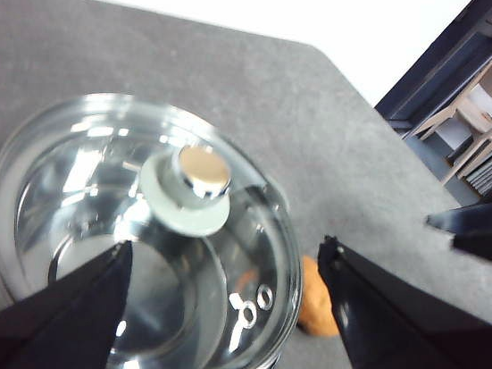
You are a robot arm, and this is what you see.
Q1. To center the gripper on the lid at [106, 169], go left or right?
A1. Left!

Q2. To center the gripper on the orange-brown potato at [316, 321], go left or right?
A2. Right!

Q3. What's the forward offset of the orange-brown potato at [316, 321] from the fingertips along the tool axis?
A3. About 255 millimeters, forward only.

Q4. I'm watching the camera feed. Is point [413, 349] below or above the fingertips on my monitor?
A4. In the 2D image, point [413, 349] is below the fingertips.

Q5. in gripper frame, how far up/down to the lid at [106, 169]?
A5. It's 55 millimeters down.

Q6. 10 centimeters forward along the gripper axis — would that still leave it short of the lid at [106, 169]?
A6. yes

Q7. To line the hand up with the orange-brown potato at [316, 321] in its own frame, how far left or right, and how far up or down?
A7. Go 101 millimeters right and 249 millimeters down.

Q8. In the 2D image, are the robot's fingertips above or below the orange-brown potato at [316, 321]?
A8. The robot's fingertips appear above the orange-brown potato at [316, 321] in the 2D image.

